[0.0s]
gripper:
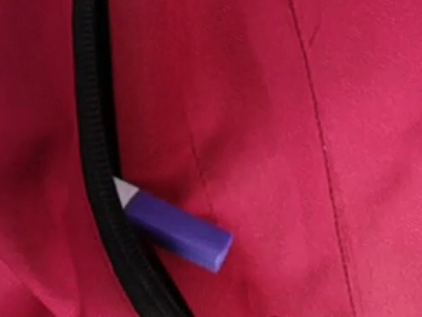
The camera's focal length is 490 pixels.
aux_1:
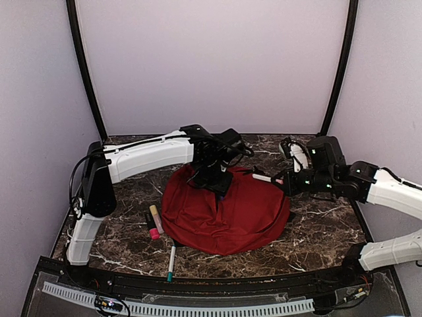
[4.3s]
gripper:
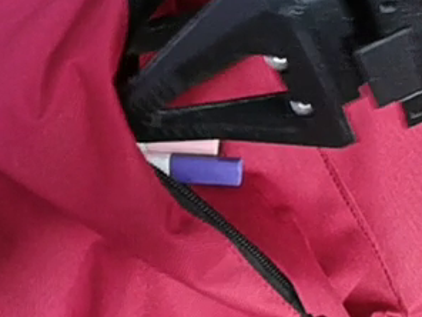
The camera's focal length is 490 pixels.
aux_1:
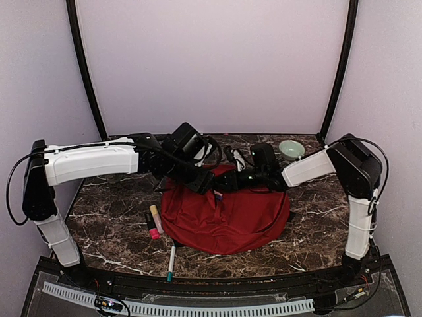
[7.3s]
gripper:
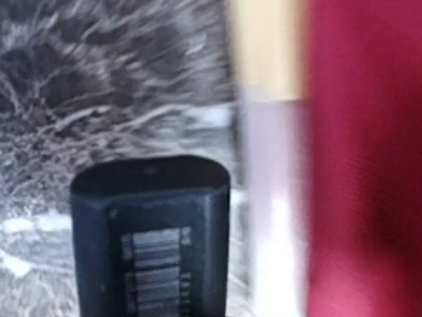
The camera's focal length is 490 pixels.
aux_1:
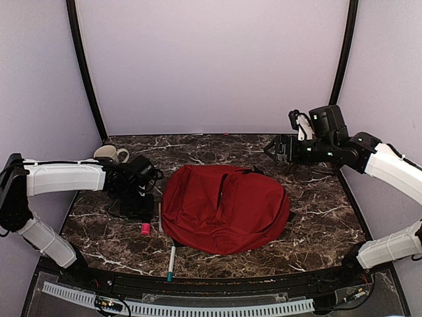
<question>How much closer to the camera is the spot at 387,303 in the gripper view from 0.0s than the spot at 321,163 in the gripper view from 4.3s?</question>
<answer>6 cm.</answer>
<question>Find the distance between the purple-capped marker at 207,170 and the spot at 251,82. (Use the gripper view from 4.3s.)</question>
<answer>Roughly 4 cm.</answer>
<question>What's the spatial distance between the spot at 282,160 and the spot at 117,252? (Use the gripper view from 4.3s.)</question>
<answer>Roughly 9 cm.</answer>
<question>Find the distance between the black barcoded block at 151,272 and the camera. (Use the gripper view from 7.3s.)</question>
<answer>Roughly 7 cm.</answer>
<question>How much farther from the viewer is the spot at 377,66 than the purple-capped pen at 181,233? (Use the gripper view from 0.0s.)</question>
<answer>Roughly 2 cm.</answer>
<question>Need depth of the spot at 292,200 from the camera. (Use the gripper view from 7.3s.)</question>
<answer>Roughly 13 cm.</answer>
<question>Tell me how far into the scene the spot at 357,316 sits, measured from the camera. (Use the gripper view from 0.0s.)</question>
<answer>Roughly 17 cm.</answer>
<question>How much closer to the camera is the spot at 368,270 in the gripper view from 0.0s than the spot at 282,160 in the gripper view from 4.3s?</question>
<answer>6 cm.</answer>
